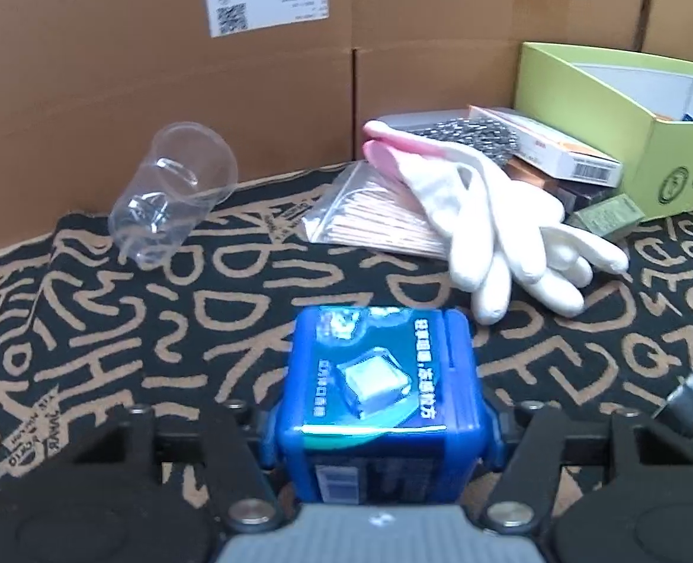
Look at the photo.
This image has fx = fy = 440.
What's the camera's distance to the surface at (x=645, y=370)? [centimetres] 18.5
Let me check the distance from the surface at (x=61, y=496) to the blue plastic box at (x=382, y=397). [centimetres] 8.0
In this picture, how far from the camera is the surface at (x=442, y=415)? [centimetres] 10.8
